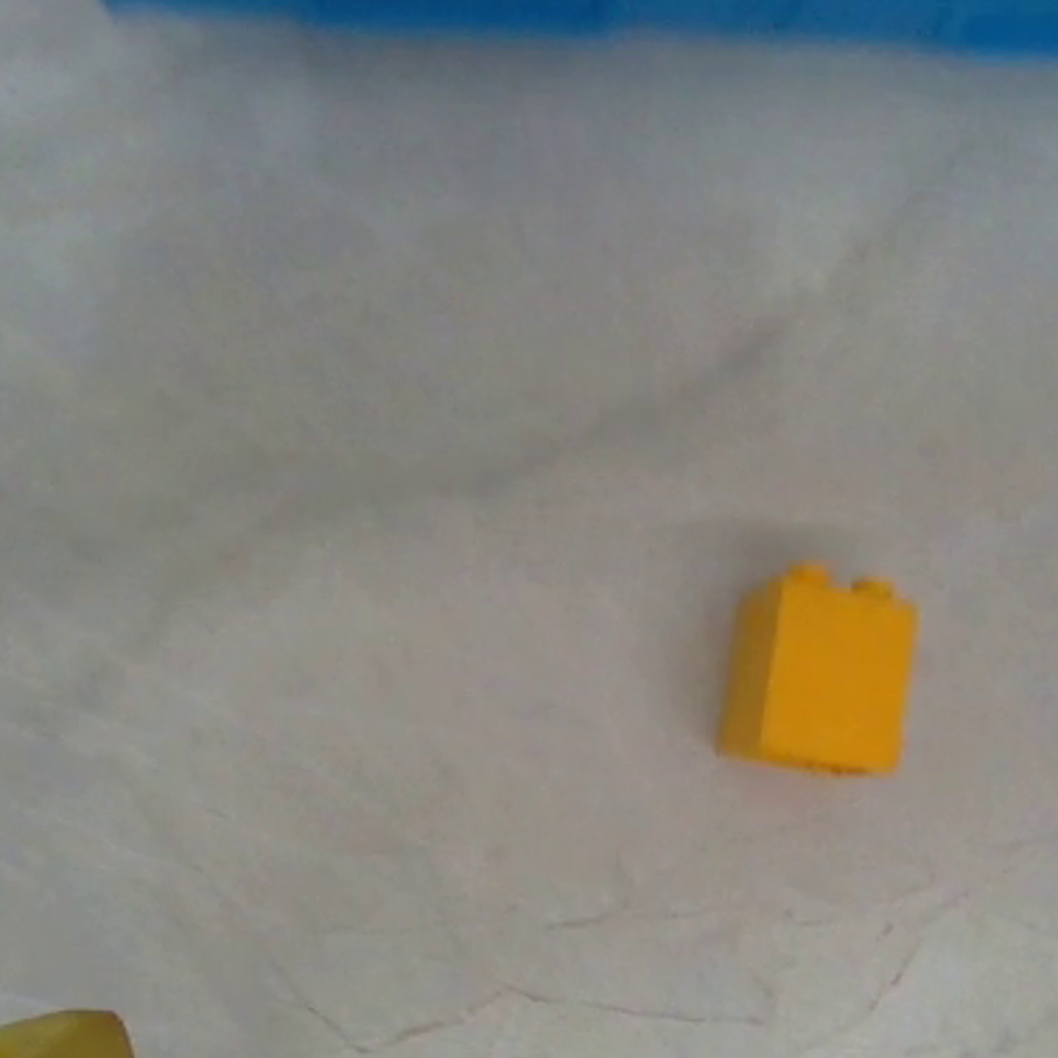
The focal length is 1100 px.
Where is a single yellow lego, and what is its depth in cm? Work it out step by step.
Position in the image: (821, 670)
Endpoints: (806, 766), (833, 578)
Size in pixels = √((833 − 806)² + (766 − 578)²) = 190 px
Physical size ≈ 4.1 cm
Distance from the camera = focal length × physical size ÷ size in pixels = 1100 × 4.1 ÷ 190 = 23.7 cm
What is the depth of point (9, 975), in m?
0.230
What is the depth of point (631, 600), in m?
0.263
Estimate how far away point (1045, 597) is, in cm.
28.3
